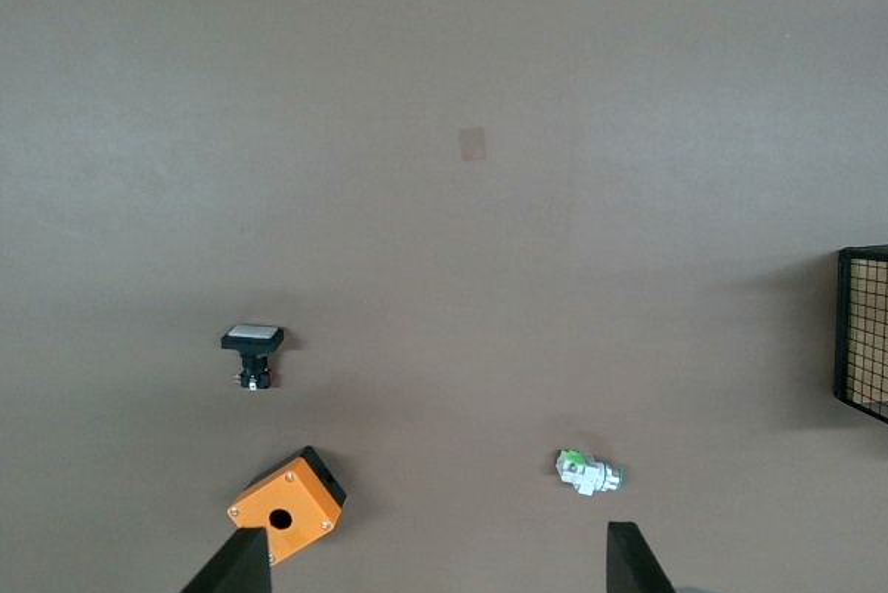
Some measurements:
### Tell me whether the orange box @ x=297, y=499 is left or right of the end effector.
left

### If the gripper moves 20 centimetres in the direction it points, is it still short of the orange box, or not? True or false?
true

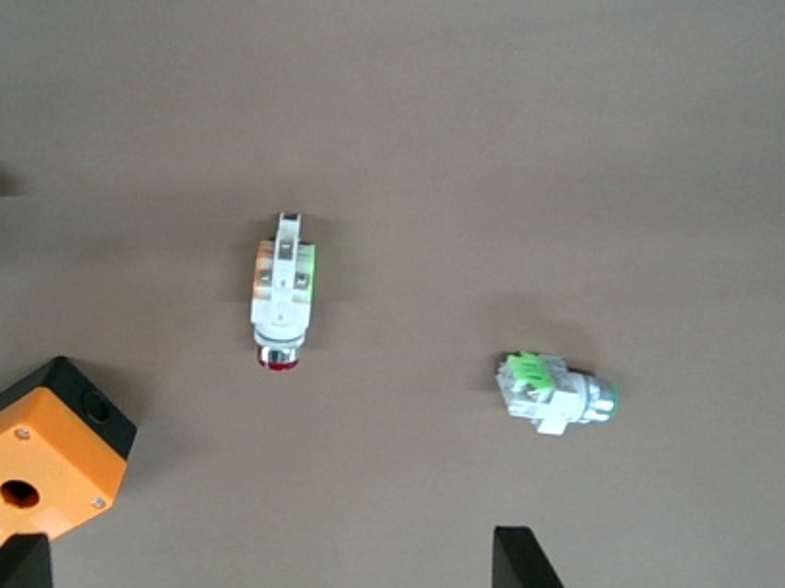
### Tell me whether the orange box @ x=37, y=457 is left or right of the end effector.
left

### If the gripper moves 12 centimetres in the direction it points, is it still short of the orange box, or not? True or false?
true

